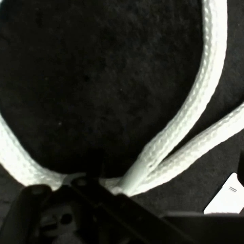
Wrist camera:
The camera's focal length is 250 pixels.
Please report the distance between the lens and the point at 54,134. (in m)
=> 0.150 metres
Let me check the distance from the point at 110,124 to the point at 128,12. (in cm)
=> 6.7 centimetres
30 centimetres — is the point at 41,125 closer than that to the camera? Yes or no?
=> yes
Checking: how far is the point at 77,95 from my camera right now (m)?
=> 0.147 metres
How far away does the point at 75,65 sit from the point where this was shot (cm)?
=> 14.1 centimetres
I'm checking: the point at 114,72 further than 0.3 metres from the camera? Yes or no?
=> no
